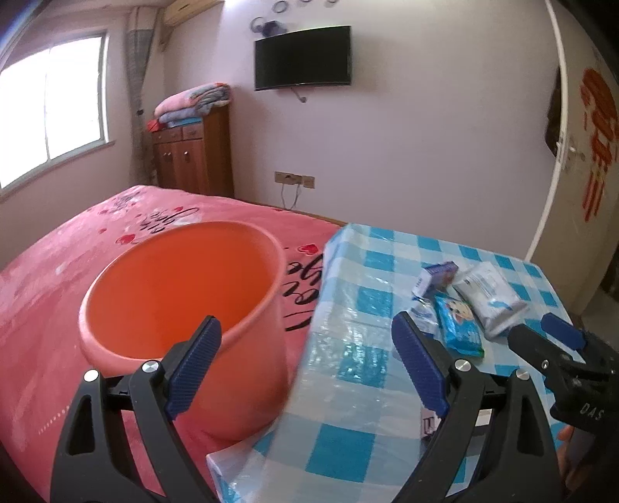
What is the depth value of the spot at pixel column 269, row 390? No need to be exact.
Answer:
~0.20 m.
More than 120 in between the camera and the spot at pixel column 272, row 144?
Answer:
Nope.
